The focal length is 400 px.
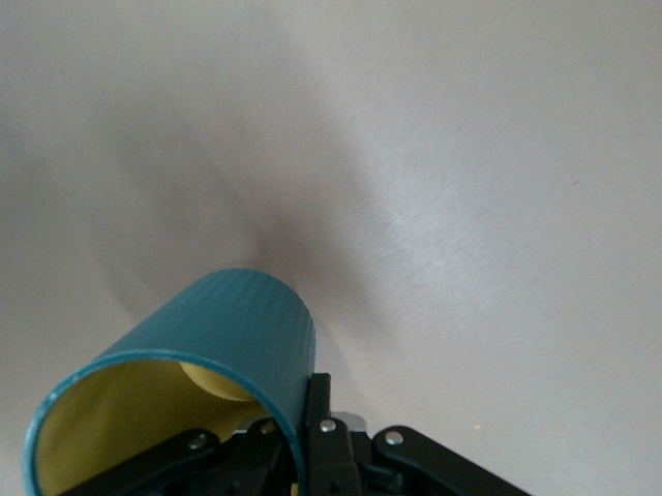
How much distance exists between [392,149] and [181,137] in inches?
4.42

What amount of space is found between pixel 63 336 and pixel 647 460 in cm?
35.3

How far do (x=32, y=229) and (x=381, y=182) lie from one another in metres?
0.197

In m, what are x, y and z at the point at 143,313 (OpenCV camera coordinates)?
(-0.109, 0.037, 0.229)

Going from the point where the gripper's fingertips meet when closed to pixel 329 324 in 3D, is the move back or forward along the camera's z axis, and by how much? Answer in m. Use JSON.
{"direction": "forward", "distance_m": 0.064}

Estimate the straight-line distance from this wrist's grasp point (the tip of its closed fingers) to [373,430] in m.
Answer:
0.096

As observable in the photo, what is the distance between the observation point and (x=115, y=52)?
206 millimetres

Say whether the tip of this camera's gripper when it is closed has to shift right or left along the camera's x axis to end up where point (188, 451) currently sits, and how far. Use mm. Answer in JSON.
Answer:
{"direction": "left", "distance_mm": 28}

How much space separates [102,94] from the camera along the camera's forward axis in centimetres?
21.0

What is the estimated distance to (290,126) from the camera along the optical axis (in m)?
0.210

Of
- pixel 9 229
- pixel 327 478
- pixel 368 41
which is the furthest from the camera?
pixel 9 229

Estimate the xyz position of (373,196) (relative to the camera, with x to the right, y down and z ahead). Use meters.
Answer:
(0.022, -0.028, 0.215)

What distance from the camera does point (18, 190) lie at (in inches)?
8.64

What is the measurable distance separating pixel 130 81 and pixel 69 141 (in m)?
0.047

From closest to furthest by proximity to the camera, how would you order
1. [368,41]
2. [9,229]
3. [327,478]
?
[327,478], [368,41], [9,229]

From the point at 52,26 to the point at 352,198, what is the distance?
0.179m

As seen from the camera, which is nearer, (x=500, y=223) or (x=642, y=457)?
(x=500, y=223)

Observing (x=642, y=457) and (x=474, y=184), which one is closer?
(x=474, y=184)

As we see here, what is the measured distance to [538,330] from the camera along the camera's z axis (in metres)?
0.225

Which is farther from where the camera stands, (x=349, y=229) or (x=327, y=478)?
(x=349, y=229)

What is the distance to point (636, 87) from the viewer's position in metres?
0.203

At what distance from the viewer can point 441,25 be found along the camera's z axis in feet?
0.656

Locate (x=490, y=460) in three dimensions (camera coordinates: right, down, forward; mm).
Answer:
(95, 127, 240)

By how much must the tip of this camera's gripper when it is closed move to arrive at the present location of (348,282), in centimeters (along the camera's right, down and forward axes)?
(1.9, -4.1, 6.0)

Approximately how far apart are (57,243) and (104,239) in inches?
1.10

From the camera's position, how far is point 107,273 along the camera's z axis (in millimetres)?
226

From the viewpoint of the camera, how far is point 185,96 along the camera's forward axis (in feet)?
0.685
